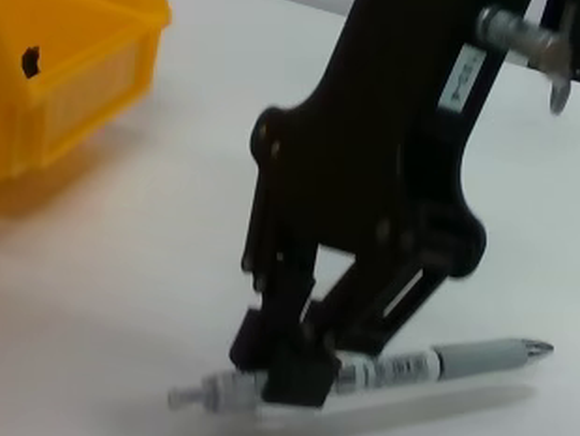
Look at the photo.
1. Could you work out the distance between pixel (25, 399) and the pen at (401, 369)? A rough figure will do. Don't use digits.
Five inches.
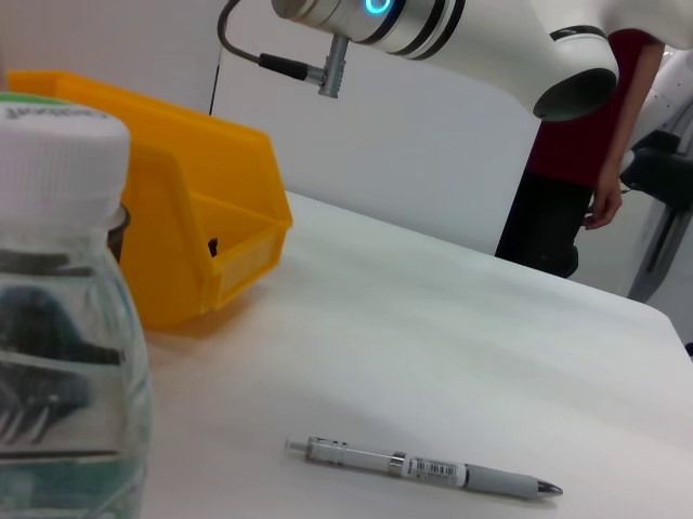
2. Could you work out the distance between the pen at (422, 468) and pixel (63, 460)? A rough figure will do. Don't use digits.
Nine inches.
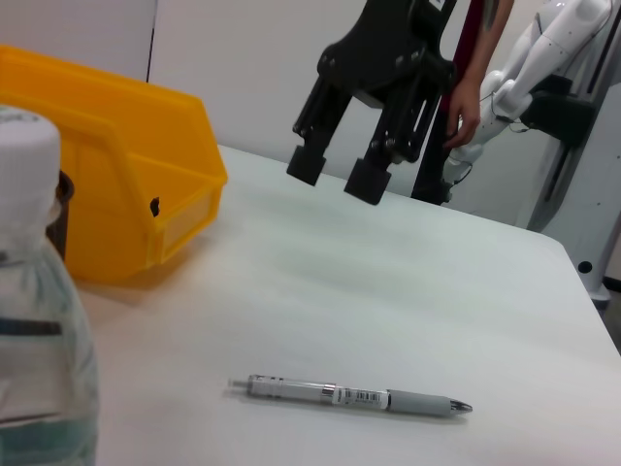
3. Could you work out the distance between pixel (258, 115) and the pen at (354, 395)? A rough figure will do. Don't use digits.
Twenty-two inches.
